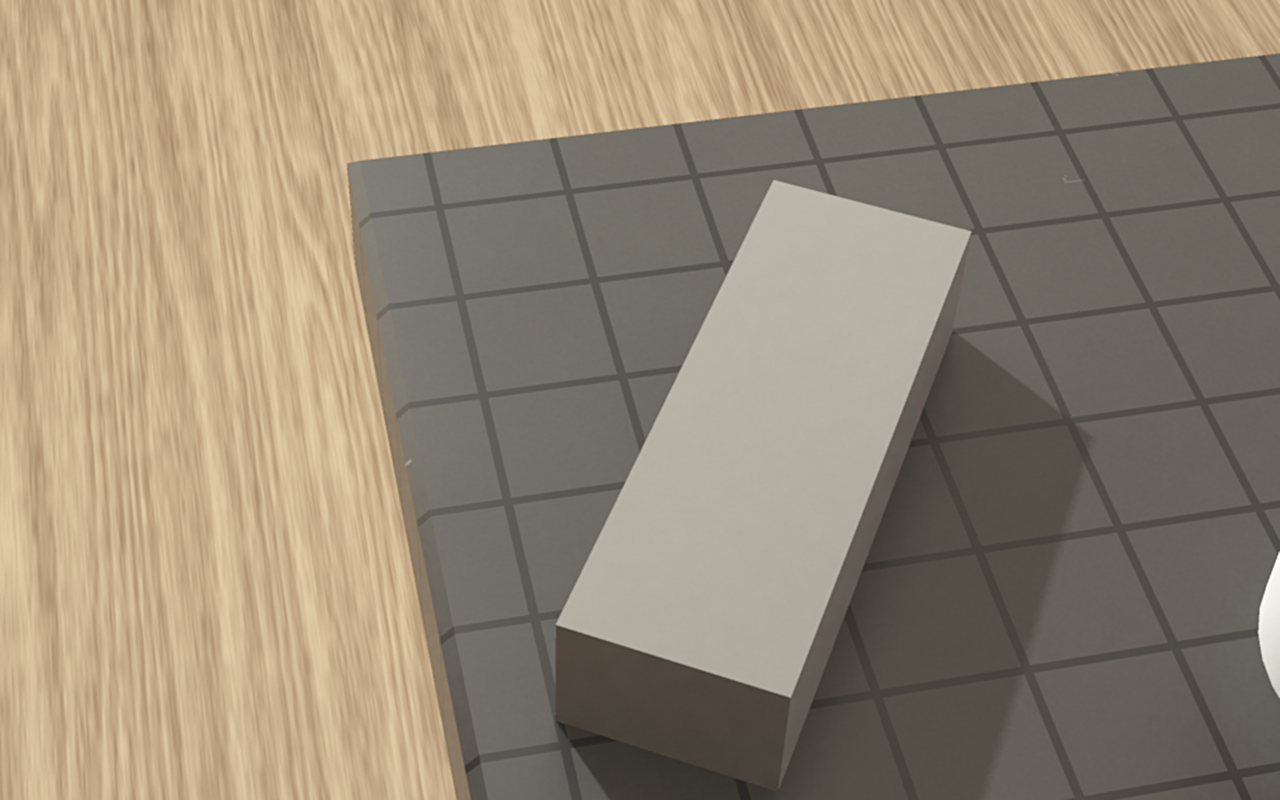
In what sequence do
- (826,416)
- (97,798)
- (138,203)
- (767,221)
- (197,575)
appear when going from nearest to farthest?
(826,416), (767,221), (97,798), (197,575), (138,203)

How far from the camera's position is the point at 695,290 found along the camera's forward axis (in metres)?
0.348

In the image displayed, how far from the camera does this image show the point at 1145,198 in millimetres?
366

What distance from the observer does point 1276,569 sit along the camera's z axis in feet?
0.989

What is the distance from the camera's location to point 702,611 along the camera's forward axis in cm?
28.0

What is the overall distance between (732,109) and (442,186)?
142.5 centimetres

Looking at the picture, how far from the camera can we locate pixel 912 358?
0.311 metres

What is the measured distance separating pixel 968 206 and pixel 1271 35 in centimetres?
158.9

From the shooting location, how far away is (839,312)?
317 mm

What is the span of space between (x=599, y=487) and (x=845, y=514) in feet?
0.142

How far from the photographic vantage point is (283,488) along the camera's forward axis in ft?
4.884

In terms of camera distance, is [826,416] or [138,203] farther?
[138,203]

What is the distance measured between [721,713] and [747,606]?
0.54 inches

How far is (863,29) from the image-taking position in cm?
184.6

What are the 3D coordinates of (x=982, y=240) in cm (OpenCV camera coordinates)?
(5.5, -2.5, 35.8)

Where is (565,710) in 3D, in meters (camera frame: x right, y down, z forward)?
(-0.010, 0.040, 0.290)

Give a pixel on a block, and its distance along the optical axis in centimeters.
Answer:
[761,487], 29.4 centimeters

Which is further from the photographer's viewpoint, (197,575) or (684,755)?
(197,575)
